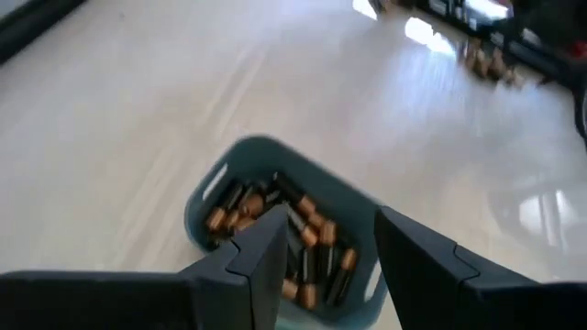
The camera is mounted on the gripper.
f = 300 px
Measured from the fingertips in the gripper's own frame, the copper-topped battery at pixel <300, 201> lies 0.7 cm to the left, 6.2 cm down and 14.2 cm forward.
